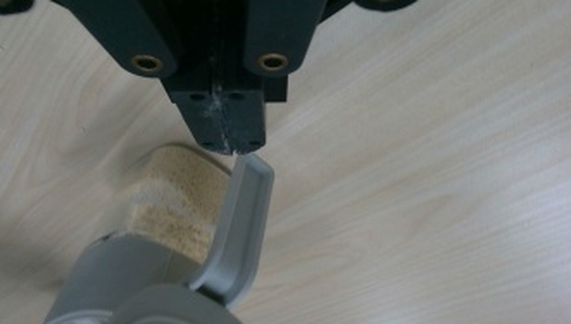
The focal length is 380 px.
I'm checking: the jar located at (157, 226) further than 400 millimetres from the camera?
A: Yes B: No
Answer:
B
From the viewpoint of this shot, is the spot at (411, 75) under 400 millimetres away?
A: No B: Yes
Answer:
B
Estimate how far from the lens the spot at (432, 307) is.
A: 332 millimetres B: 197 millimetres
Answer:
A
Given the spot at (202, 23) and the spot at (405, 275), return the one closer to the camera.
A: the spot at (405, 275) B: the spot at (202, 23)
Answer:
B
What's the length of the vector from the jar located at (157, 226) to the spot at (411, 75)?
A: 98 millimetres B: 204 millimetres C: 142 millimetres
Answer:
C
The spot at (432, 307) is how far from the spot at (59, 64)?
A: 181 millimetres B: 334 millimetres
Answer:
B
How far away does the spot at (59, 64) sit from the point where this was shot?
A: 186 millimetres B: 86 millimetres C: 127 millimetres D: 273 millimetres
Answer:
A
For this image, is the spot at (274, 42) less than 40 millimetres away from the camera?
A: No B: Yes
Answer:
A
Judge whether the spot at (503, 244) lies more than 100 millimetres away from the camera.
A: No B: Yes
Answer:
B
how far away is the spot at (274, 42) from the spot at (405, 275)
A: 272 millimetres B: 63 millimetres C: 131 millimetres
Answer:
A
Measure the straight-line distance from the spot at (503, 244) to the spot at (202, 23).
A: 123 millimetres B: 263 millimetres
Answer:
B
